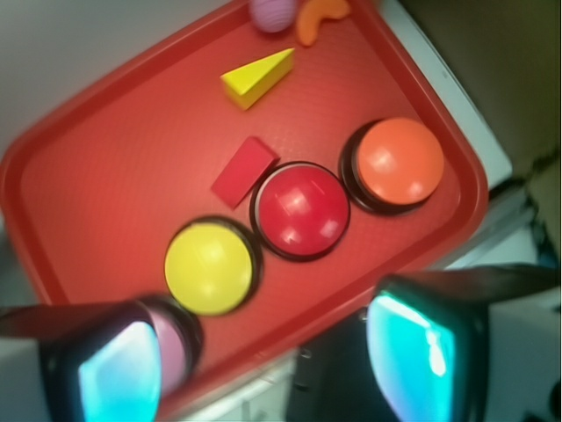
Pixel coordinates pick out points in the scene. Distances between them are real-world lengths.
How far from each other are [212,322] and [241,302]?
3.9cm

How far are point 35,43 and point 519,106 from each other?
0.404 metres

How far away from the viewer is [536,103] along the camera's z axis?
21.2cm

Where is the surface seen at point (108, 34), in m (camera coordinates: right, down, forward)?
(-0.137, -0.156, 0.236)

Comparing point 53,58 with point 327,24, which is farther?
point 327,24

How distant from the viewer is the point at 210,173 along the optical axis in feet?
0.886

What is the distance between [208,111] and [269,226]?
0.129 meters

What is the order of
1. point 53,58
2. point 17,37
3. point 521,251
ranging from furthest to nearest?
1. point 521,251
2. point 53,58
3. point 17,37

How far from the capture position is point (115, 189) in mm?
273

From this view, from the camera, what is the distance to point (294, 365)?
247 mm

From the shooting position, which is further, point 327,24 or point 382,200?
point 327,24

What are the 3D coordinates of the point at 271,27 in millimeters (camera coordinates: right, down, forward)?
(5, -174, 261)

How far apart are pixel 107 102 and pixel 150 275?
6.89 inches

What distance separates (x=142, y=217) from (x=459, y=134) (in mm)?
301

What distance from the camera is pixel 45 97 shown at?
0.251 metres

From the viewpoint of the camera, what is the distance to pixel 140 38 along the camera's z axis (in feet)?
0.836

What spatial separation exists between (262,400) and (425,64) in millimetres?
361

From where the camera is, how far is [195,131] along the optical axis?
0.274 metres

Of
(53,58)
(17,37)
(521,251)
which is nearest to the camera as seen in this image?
(17,37)

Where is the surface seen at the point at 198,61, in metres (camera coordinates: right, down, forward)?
(-0.068, -0.151, 0.279)

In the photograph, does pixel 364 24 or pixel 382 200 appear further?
pixel 364 24

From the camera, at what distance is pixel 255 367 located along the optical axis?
0.247 meters

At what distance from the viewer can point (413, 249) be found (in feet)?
0.841
